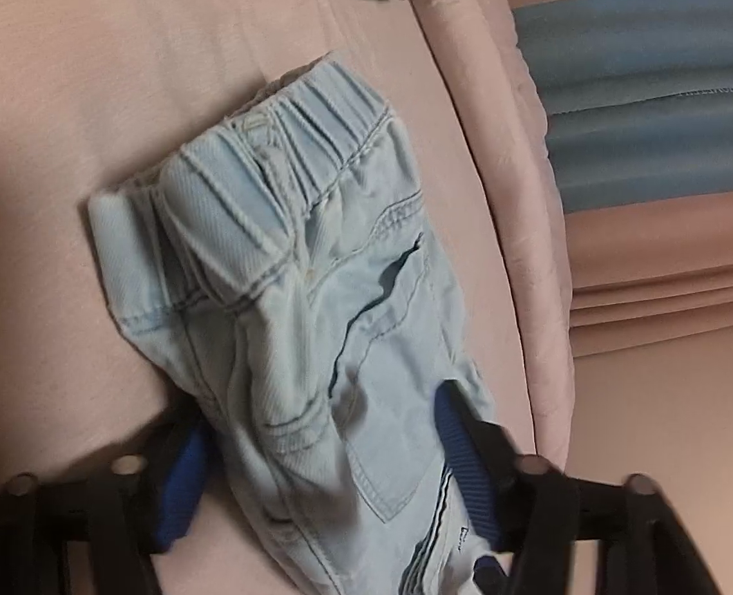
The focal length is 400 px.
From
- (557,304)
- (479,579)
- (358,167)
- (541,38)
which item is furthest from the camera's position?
(541,38)

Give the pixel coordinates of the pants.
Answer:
(310,277)

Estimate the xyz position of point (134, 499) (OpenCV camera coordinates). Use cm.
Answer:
(-4.7, 4.3, 6.4)

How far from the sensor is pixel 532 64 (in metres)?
0.985

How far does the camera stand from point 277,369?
0.285 feet

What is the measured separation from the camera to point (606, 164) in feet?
3.657

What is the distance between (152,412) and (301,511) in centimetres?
5.0

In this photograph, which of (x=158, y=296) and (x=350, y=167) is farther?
(x=350, y=167)

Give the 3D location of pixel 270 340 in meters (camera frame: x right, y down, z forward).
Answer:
(-0.021, 0.009, 0.085)

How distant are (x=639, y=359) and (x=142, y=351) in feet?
6.311

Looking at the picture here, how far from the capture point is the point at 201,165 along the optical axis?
77 mm

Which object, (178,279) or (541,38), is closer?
(178,279)

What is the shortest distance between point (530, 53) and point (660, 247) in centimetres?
89.1

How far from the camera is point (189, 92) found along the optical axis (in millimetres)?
110

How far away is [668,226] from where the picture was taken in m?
1.171

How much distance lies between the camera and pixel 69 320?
7.4 centimetres

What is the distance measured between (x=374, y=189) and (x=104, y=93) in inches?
3.66

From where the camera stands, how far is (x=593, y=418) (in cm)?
136.6
